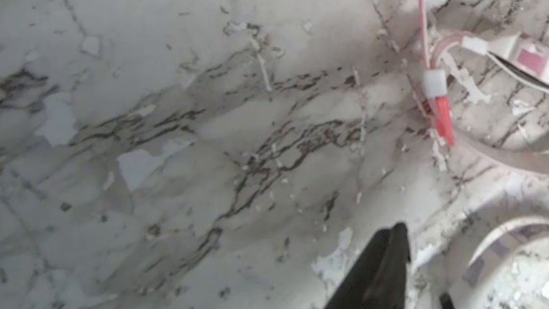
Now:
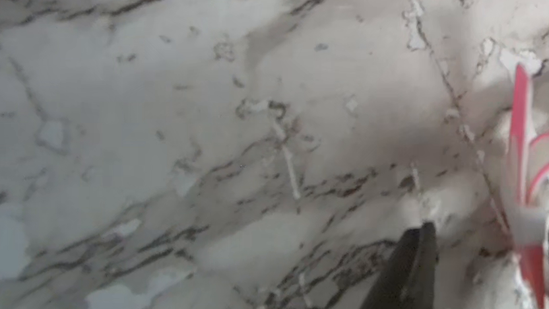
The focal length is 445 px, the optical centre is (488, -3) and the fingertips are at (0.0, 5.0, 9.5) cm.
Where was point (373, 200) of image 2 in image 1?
[325, 92]
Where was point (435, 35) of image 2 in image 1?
out of view
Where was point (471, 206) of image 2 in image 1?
[398, 97]
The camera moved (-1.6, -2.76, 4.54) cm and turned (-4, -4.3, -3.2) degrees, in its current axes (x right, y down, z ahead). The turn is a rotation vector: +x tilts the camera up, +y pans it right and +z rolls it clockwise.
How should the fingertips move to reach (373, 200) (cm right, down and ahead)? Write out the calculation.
Same point in image 1: (325, 92)
Lens distortion: small
With the camera's turn undone = (325, 92) rotated by (4, 4.3, 3.2) degrees = (360, 50)
Shift in y = 50 - 200 = -150 px
Pixels from centre = 50 - (-3) = 53 px
Depth = (focal length · move down - pixels from centre · move ahead) / shift = (445 · (-2.76) - 53 · 4.54) / (-150) = (-1228.2 - 240.62) / (-150) = -1468.82 / (-150) = 9.8 cm
Right of the camera ≈ -2.5 cm
Down from the camera ≈ 4.2 cm
From the fingertips = (right, down, depth) - fingertips = (-2.5, 4.2, 9.8) - (0.0, 5.0, 9.5) = (-2.5, -0.8, 0.3) cm
Between the fingers? maybe
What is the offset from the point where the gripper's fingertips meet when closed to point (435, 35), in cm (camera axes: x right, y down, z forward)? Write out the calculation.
Same point in image 1: out of view, so can't triangulate
Depth ≈ 10.9 cm
Right of the camera = (x - centre x) · depth / focal length = (435 - 488) · 10.9 / 445 = -1.3 cm
Down from the camera = (y - centre y) · depth / focal length = (35 - (-3)) · 10.9 / 445 = 0.9 cm
From the fingertips = (right, down, depth) - fingertips = (-1.3, 0.9, 10.9) - (0.0, 5.0, 9.5) = (-1.3, -4.1, 1.4) cm
Between the fingers? no
